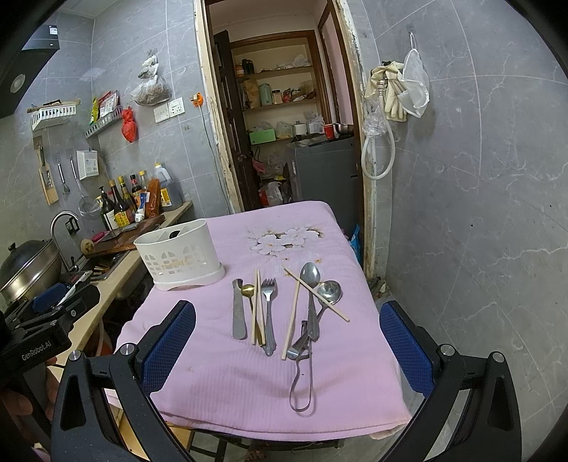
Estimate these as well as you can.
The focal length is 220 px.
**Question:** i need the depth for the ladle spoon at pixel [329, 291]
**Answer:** 350 millimetres

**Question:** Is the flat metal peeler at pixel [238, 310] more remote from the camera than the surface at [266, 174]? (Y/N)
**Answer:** N

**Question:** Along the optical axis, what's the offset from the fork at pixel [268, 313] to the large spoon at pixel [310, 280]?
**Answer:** 53 millimetres

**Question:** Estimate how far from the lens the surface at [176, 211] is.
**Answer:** 965 millimetres

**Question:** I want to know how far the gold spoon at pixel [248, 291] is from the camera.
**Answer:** 398 millimetres

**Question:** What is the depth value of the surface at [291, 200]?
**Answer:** 2023 millimetres

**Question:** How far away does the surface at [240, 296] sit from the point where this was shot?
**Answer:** 393 millimetres

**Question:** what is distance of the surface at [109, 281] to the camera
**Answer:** 500 millimetres

